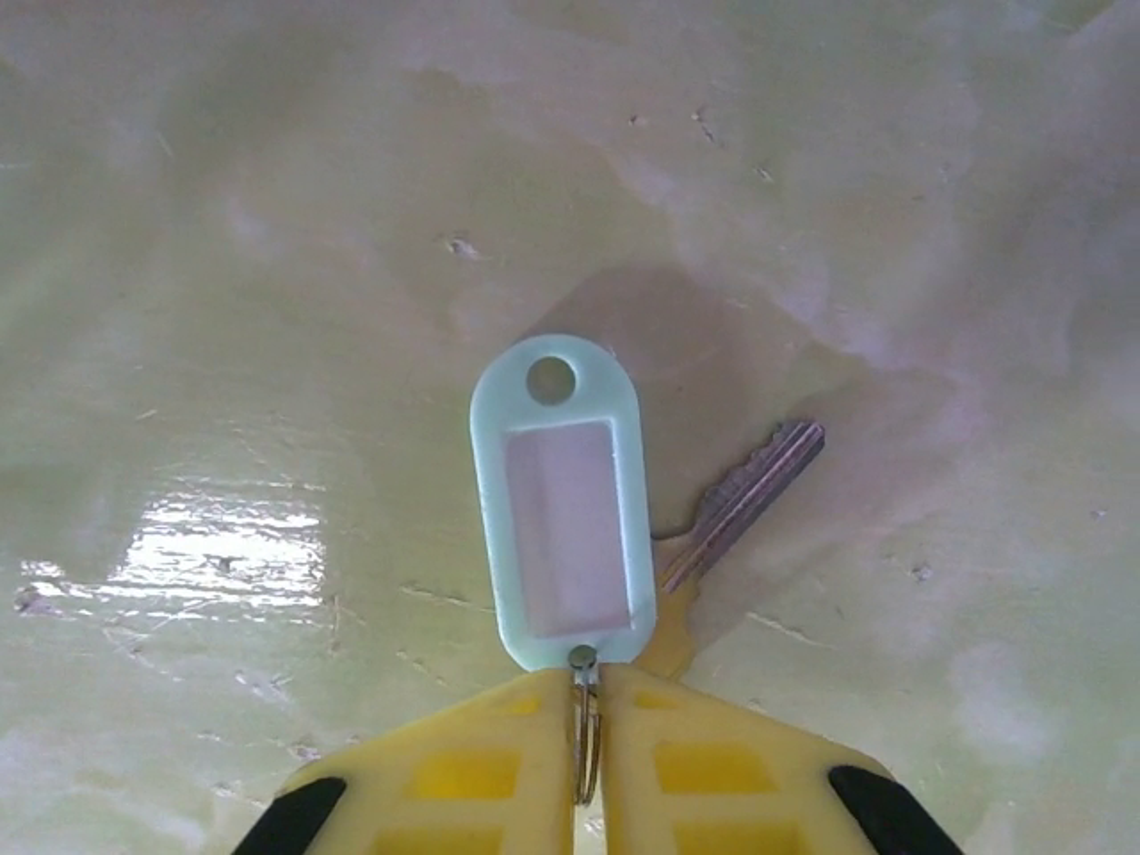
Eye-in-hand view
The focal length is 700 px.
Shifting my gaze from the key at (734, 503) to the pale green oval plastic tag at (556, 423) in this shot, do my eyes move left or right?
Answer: left
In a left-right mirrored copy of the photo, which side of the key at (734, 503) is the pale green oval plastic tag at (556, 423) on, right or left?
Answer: right
